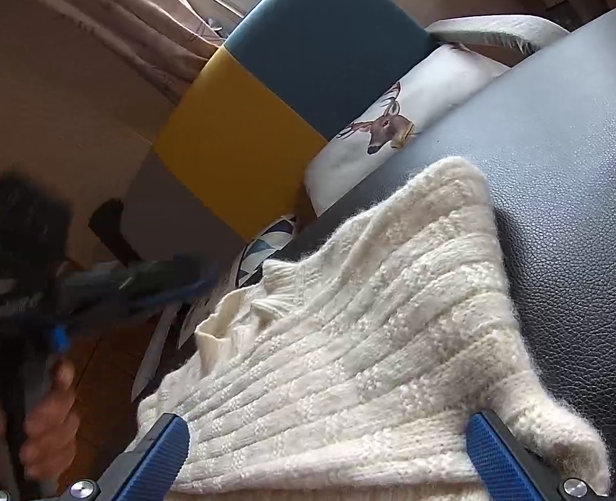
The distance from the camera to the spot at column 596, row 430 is 7 cm.
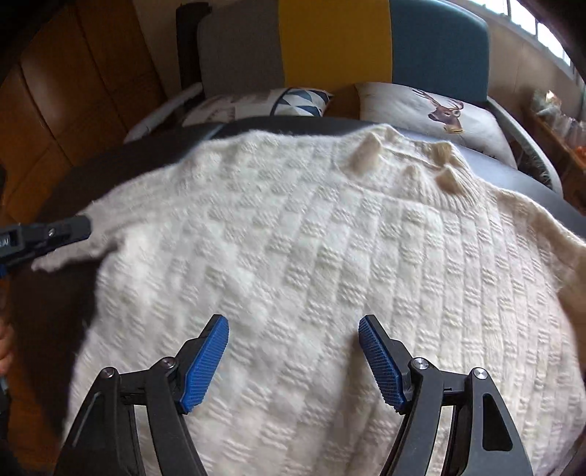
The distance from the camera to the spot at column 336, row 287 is 13 cm.
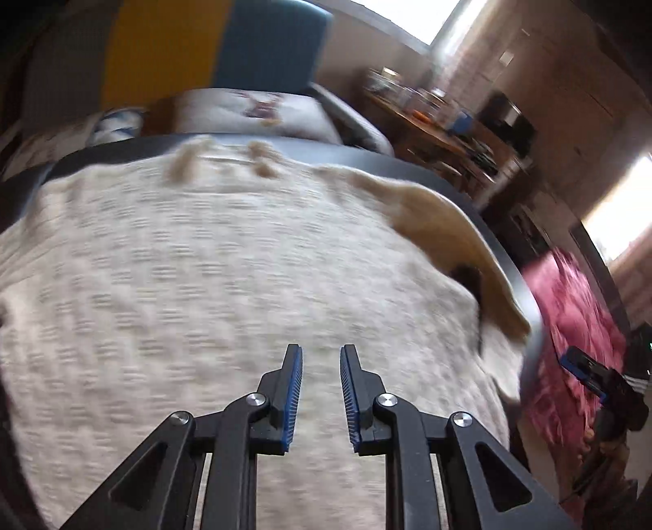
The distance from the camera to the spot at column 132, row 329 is 12 cm.
